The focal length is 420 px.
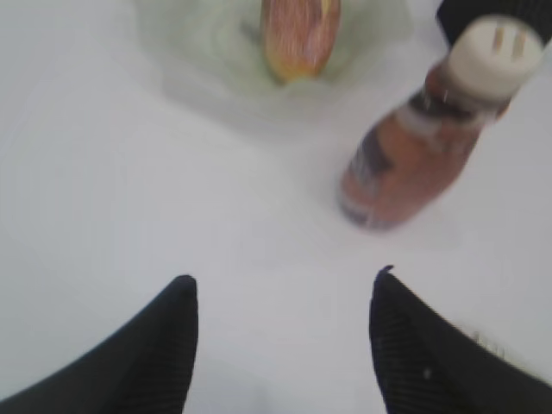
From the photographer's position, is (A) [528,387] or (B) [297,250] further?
(B) [297,250]

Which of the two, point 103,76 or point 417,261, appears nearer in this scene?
point 417,261

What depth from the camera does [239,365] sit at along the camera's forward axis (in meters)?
0.253

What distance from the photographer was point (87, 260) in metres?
0.269

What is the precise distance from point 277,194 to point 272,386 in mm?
125

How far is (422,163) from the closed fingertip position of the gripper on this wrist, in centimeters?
12.5

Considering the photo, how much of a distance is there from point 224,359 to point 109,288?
0.083 m

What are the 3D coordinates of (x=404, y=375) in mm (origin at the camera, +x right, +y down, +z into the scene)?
(28, 40, 94)

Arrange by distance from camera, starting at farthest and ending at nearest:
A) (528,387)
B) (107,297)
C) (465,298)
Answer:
(465,298)
(107,297)
(528,387)

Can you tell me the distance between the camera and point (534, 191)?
1.076ft

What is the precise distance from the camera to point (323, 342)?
263mm

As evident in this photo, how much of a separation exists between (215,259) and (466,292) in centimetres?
17.0

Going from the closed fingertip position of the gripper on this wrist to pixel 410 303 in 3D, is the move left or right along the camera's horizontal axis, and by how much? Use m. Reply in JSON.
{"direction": "right", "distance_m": 0.029}

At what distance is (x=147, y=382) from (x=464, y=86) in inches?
6.27

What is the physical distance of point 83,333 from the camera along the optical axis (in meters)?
0.251

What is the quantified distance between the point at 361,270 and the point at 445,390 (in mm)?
217

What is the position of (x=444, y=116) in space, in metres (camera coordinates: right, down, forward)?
(0.075, -0.034, 0.190)

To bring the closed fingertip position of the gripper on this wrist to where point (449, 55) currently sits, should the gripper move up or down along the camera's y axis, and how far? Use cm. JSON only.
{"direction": "up", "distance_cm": 8.9}

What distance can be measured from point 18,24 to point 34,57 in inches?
1.55

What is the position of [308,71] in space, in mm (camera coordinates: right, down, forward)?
(24, -92, 320)

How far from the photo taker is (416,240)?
0.985 feet

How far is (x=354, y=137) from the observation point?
13.13 inches

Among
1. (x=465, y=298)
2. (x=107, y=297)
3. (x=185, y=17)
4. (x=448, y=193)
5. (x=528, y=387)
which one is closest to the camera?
(x=528, y=387)

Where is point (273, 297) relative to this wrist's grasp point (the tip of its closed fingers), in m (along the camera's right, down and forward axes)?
(-0.004, 0.036, 0.151)

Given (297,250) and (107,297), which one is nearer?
(107,297)

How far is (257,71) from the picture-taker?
35.2 cm

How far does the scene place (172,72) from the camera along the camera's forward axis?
34.2 centimetres
